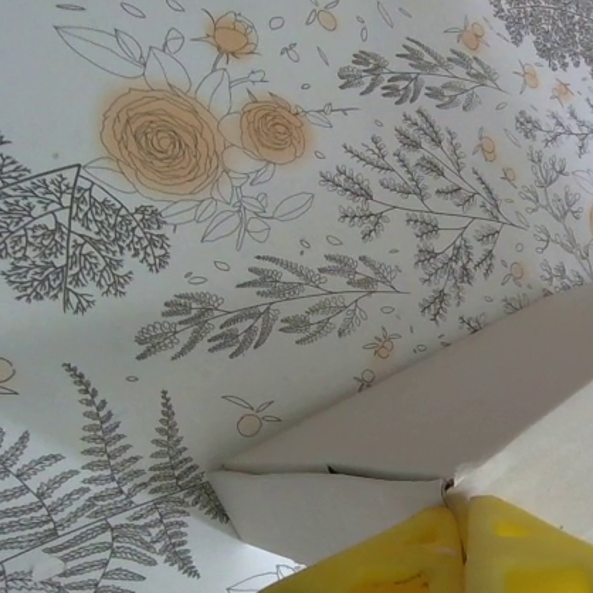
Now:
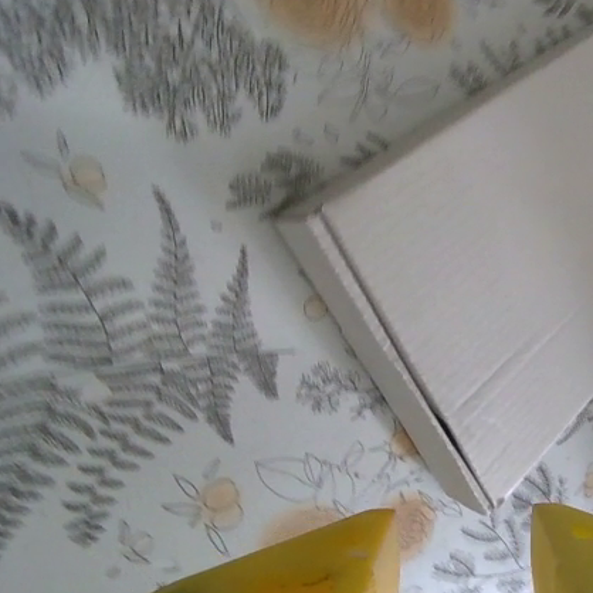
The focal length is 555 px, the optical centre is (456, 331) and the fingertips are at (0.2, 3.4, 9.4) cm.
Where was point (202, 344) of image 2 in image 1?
[144, 490]
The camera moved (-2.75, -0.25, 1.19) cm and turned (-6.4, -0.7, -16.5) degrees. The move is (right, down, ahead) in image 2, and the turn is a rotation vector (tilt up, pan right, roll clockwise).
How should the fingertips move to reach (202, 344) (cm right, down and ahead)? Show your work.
In image 1: (144, 490)
Lens distortion: small
With the camera's turn undone = (144, 490) rotated by (6.4, 0.7, 16.5) degrees = (135, 334)
Disparity in x = 135 - 202 = -67 px
Pixels from centre = 135 - 456 = -321 px
Depth = (focal length * move right - pixels from centre * move ahead) / disparity = (555 * (-2.75) - (-321) * 1.19) / (-67) = (-1526.25 - (-381.99)) / (-67) = -1144.26 / (-67) = 17.1 cm
Right of the camera = (x - centre x) * depth / focal length = (202 - 456) * 17.1 / 555 = -7.8 cm
Down from the camera = (y - centre y) * depth / focal length = (344 - 331) * 17.1 / 555 = 0.4 cm
From the fingertips = (right, down, depth) - fingertips = (-7.8, 0.4, 17.1) - (0.2, 3.4, 9.4) = (-8.0, -3.0, 7.7) cm
Would the fingertips close on that exact spot? no
